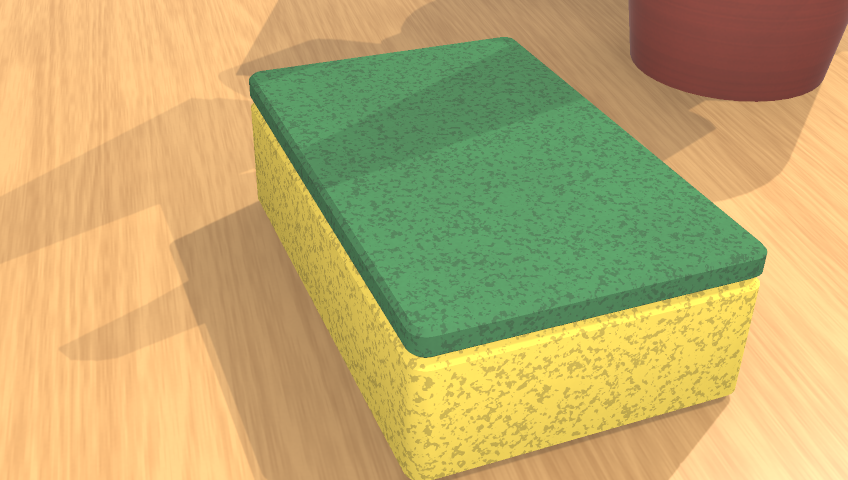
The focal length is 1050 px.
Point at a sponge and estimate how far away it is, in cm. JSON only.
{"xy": [496, 251], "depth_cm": 18.6}
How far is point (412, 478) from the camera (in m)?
0.185
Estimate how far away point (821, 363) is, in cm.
21.7
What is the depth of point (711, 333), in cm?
19.3
